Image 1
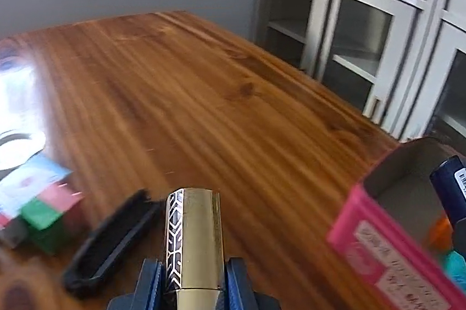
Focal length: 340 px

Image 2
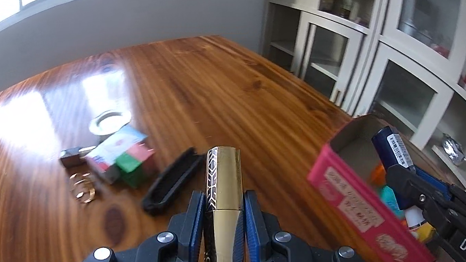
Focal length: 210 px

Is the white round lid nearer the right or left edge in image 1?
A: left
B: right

A: left

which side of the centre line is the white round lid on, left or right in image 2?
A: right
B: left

B: left

